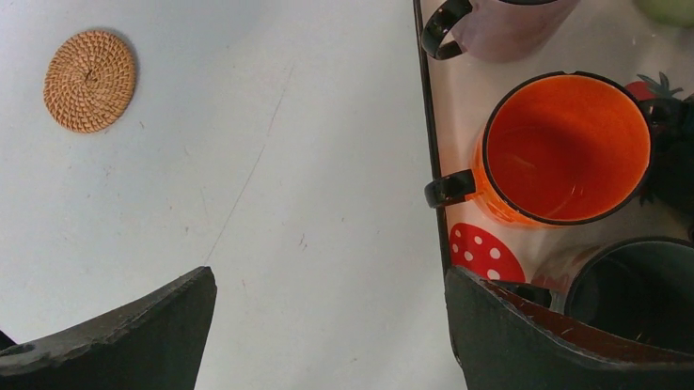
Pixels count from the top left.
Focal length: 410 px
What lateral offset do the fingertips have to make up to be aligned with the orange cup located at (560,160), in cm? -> right: 17.1
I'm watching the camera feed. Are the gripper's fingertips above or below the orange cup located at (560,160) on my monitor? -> below
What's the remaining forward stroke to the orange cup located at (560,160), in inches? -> 5.7
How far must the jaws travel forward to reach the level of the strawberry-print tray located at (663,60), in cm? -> 20.1
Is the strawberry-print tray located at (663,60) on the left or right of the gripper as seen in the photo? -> right
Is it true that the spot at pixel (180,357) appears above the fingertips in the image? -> no
